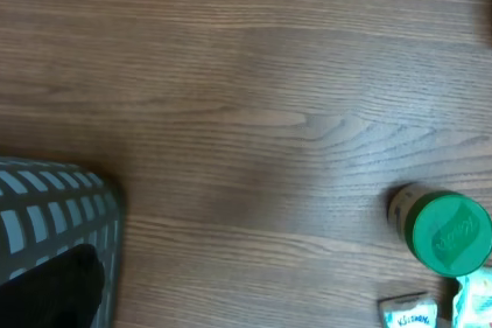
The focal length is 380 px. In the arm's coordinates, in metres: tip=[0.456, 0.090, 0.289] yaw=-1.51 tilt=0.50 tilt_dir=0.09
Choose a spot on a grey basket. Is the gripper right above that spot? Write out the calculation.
Grey basket: at (7, 209)
Where the gripper would land: (289, 178)
Error right in the image ≈ -0.151 m
Error up in the image ≈ -0.005 m
Image right, in the arm's axes = (cos(yaw), sin(yaw)) = (cos(-1.51), sin(-1.51)) = (0.061, -0.998)
Image up, in the arm's axes = (-sin(yaw), cos(yaw)) = (0.998, 0.061)
Move = error right × image right + error up × image up = -0.151 × (0.061, -0.998) + (-0.005) × (0.998, 0.061) = (-0.014, 0.150) m
New position = tip + move = (0.456, 0.090) + (-0.014, 0.150) = (0.442, 0.240) m
Distance to move = √((-0.014)² + 0.150²) = 0.151 m
Lined up (within 0.02 m)? 0.151 ≥ 0.02, so no
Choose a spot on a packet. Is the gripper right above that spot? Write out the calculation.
Packet: at (408, 311)
Where the gripper would land: (289, 178)
Error right in the image ≈ 0.114 m
Error up in the image ≈ -0.121 m
Image right, in the arm's axes = (cos(yaw), sin(yaw)) = (cos(-1.51), sin(-1.51)) = (0.061, -0.998)
Image up, in the arm's axes = (-sin(yaw), cos(yaw)) = (0.998, 0.061)
Move = error right × image right + error up × image up = 0.114 × (0.061, -0.998) + (-0.121) × (0.998, 0.061) = (-0.114, -0.121) m
New position = tip + move = (0.456, 0.090) + (-0.114, -0.121) = (0.342, -0.031) m
Distance to move = √((-0.114)² + (-0.121)²) = 0.166 m
Lined up (within 0.02 m)? 0.166 ≥ 0.02, so no
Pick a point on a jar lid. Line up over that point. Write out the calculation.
Jar lid: at (452, 231)
Where the gripper would land: (289, 178)
Error right in the image ≈ 0.130 m
Error up in the image ≈ -0.034 m
Image right, in the arm's axes = (cos(yaw), sin(yaw)) = (cos(-1.51), sin(-1.51)) = (0.061, -0.998)
Image up, in the arm's axes = (-sin(yaw), cos(yaw)) = (0.998, 0.061)
Move = error right × image right + error up × image up = 0.130 × (0.061, -0.998) + (-0.034) × (0.998, 0.061) = (-0.026, -0.132) m
New position = tip + move = (0.456, 0.090) + (-0.026, -0.132) = (0.430, -0.042) m
Distance to move = √((-0.026)² + (-0.132)²) = 0.135 m
Lined up before moving (within 0.02 m)? 0.135 ≥ 0.02, so no
